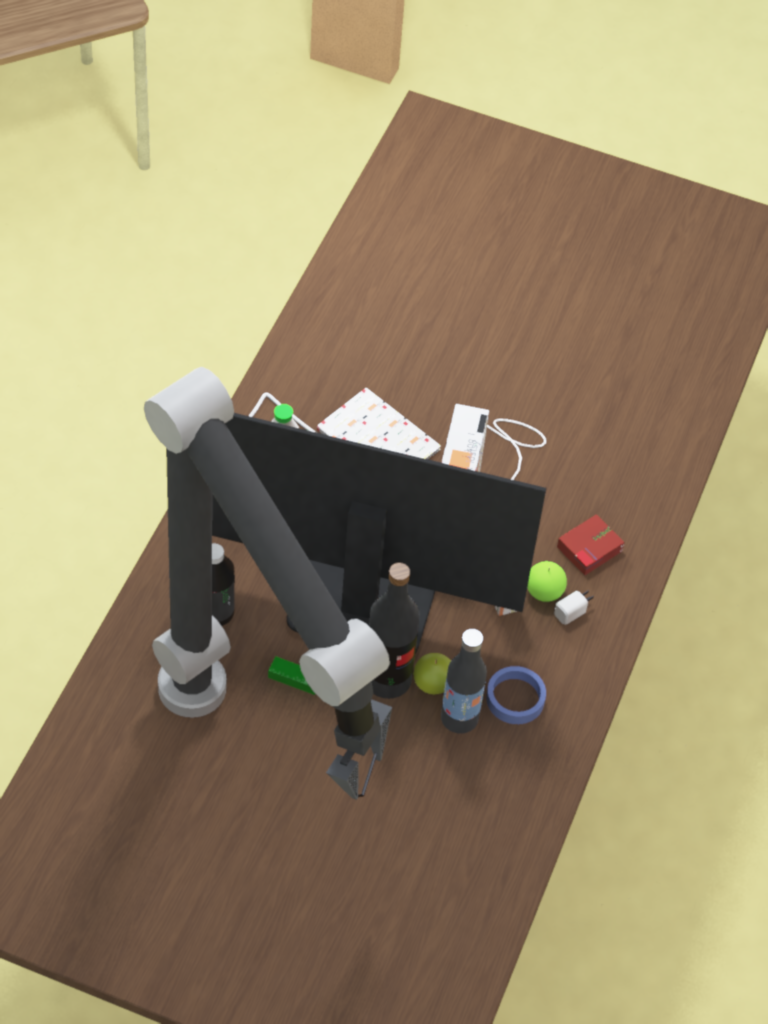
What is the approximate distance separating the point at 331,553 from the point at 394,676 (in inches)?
8.79

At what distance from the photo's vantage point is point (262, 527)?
2.95 m

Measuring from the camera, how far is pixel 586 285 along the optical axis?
161.60 inches

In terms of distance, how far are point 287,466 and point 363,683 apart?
547mm

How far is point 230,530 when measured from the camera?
3587 mm

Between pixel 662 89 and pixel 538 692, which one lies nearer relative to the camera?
pixel 538 692

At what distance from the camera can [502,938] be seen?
3.33 meters

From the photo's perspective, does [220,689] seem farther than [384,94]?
No

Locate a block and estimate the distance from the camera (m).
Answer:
(288, 674), 3.549 m

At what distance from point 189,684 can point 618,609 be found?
2.380 ft

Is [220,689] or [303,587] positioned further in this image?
[220,689]

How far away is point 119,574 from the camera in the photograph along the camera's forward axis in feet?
14.87

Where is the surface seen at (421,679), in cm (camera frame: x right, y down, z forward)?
(5.9, 26.4, 353.3)

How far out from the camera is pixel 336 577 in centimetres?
368.0

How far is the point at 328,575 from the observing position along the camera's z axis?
12.077 feet

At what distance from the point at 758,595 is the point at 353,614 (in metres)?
1.25

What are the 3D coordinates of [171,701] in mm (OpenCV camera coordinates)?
(-331, 295, 3497)

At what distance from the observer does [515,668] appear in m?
3.58
